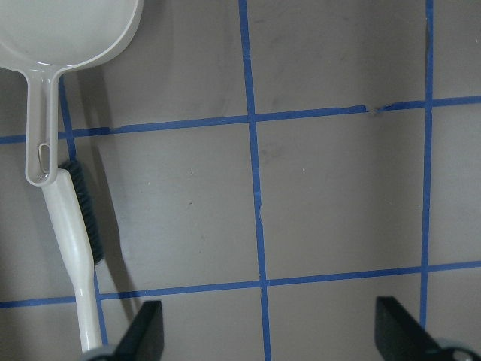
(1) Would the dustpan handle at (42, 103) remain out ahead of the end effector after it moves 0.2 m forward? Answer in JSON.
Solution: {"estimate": true}
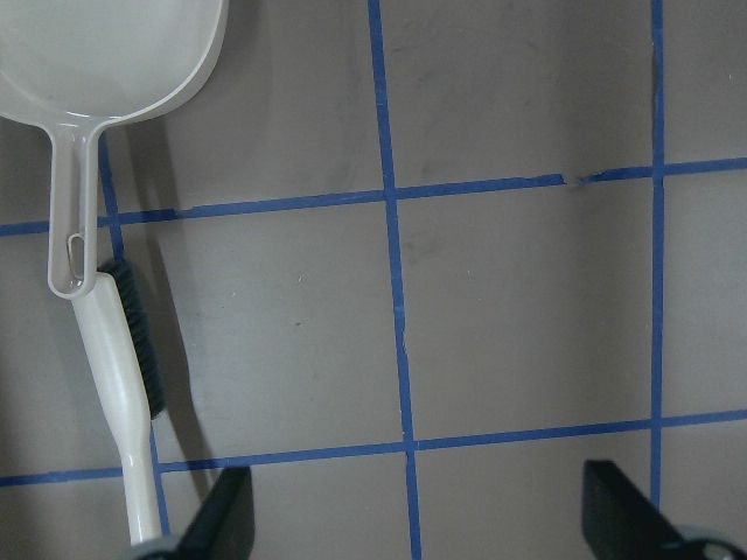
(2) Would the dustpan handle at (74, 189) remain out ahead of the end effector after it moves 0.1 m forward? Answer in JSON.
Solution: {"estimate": true}
